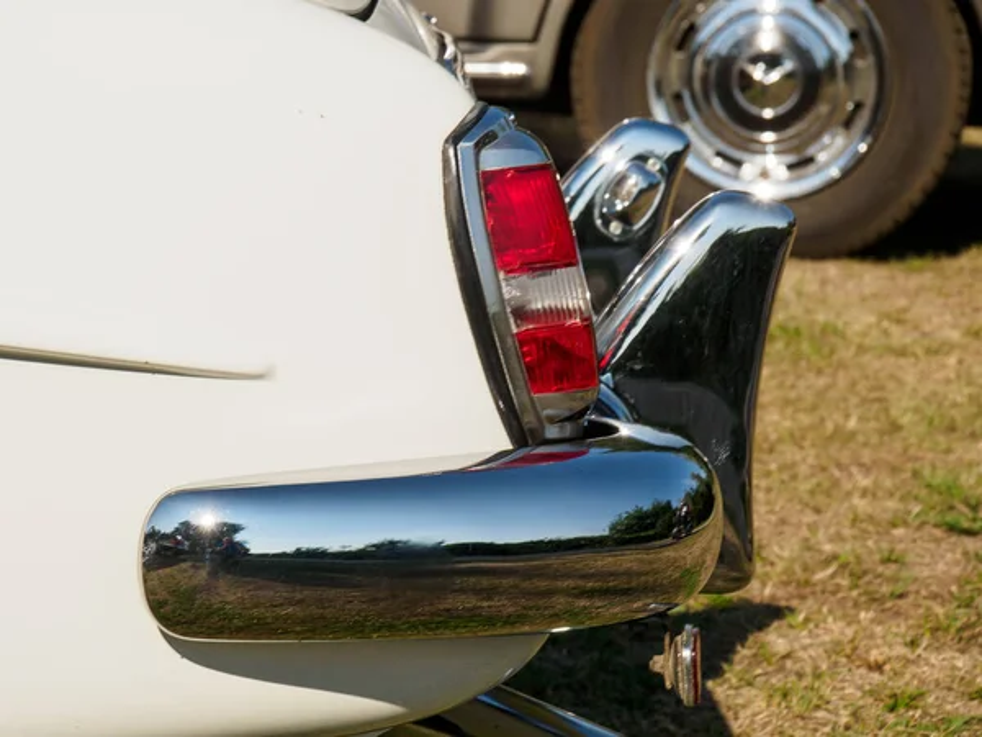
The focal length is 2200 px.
1. Of the surface at x=747, y=341 and the surface at x=452, y=610, which lies nearer to the camera?
surface at x=452, y=610
2. Depth estimate for the red tail light lens at x=540, y=277, please. Use metres. A rough figure will do. Just the number.
1.7
3. Work out how far the surface at x=387, y=305 is from the camera's viewpoint. Use metres. A rough figure will do. Just the number.
1.7
4. Calculate the distance from the surface at x=452, y=610 to the surface at x=675, y=575. Use metres. A rough figure will do. Just the number.
0.2
5. Tell me the distance between the camera and the surface at x=675, y=575. Use metres. A rough figure will do. Just the number.
1.7
6. Please give distance of the surface at x=387, y=305 from the surface at x=747, y=341. Use metres. A rough figure will do. Just the number.
0.5
